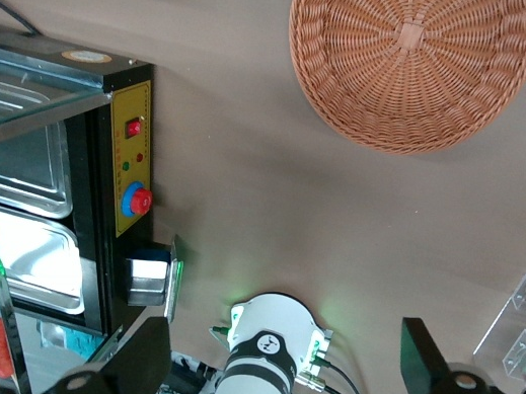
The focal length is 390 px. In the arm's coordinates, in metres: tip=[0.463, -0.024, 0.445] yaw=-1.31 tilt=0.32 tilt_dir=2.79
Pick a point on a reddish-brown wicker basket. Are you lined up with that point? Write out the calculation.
Reddish-brown wicker basket: at (415, 43)
Where the gripper would land: (364, 109)
Offset right in the picture ≈ 0.061 m
Offset up in the picture ≈ 0.085 m
Picture right, in the arm's axes = (cos(yaw), sin(yaw)) = (cos(-1.31), sin(-1.31)) = (0.258, -0.966)
Picture up, in the arm's axes = (-sin(yaw), cos(yaw)) = (0.966, 0.258)
Move = offset right × picture right + offset up × picture up = 0.061 × (0.258, -0.966) + 0.085 × (0.966, 0.258) = (0.098, -0.037) m
Goal = tip + move = (0.463, -0.024) + (0.098, -0.037) = (0.561, -0.061) m
Length of the move = √(0.098² + (-0.037)²) = 0.105 m
Lined up (within 0.02 m)? 0.105 ≥ 0.02, so no
